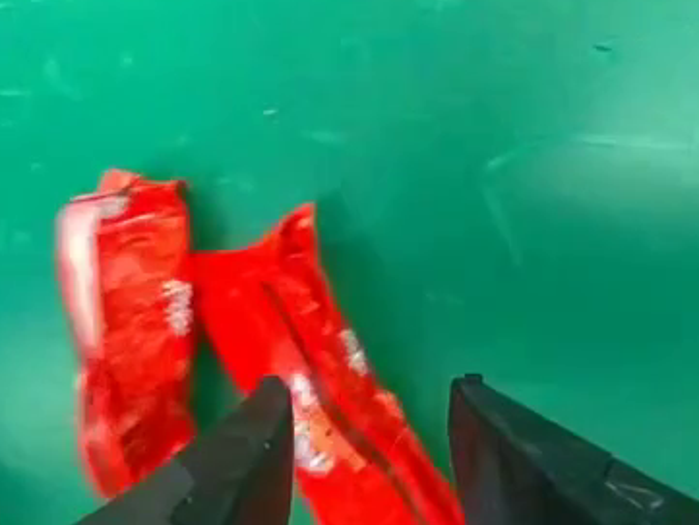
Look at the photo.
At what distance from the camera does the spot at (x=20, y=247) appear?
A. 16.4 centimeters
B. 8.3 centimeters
A.

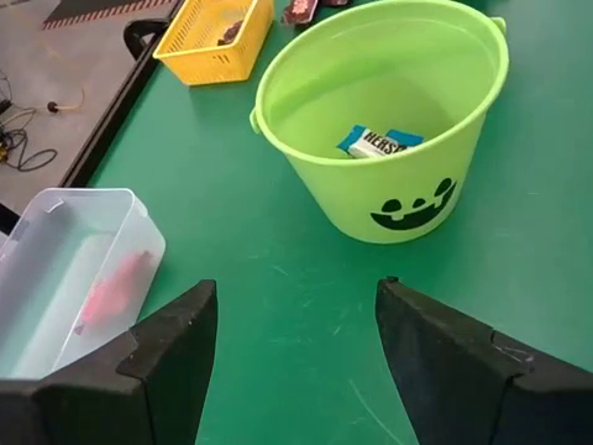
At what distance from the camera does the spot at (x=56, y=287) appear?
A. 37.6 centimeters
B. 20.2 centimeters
A.

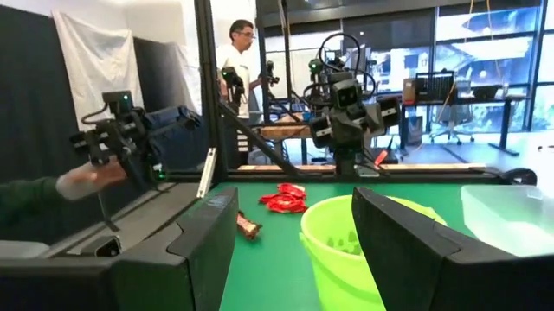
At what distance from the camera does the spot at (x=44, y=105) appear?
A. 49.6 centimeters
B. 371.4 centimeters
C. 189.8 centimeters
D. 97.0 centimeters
C.

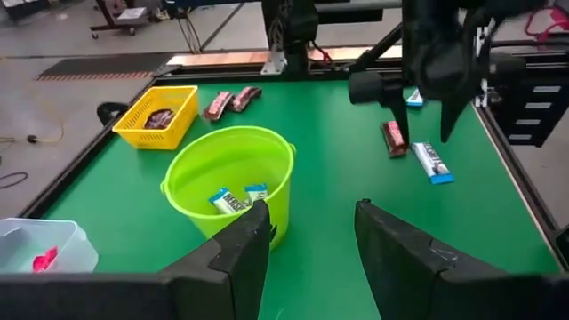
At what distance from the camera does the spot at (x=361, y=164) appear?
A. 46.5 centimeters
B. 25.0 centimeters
A.

